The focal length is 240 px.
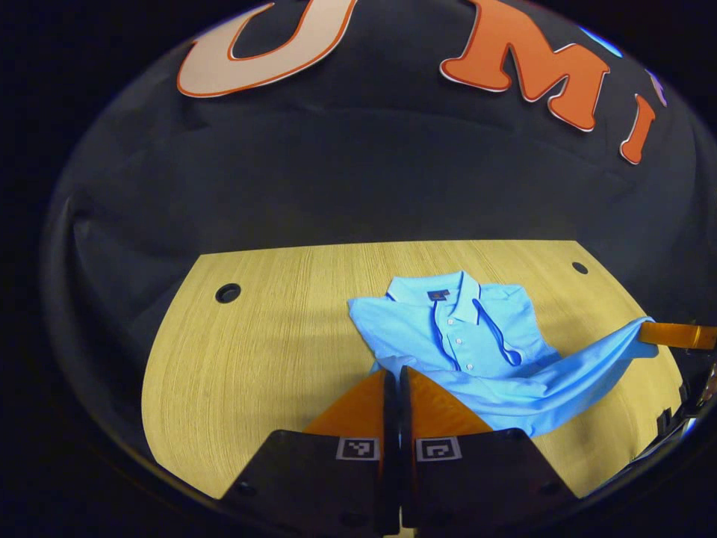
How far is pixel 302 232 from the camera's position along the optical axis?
50.5cm

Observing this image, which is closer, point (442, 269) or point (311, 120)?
point (311, 120)

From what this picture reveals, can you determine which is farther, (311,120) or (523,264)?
(523,264)

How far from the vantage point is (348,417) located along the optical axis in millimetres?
89

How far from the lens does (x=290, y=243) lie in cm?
53.2

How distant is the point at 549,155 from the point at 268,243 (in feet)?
2.08

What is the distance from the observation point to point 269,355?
0.32 meters

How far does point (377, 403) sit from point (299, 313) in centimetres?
31.4

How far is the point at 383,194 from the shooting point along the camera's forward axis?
426 mm

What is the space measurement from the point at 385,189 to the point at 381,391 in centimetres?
38.8

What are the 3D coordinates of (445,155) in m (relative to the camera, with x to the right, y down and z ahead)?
(0.141, -0.224, 0.350)

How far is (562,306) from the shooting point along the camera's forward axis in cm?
35.5

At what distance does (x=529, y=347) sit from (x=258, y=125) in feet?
1.92

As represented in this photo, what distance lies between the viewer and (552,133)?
255 millimetres

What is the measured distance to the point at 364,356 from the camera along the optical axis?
1.046ft

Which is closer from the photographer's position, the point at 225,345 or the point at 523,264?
the point at 225,345

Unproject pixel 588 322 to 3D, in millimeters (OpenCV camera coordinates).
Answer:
(466, 125, 309)

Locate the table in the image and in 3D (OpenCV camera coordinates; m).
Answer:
(255, 359), at (-0.161, 0.151, 0.317)
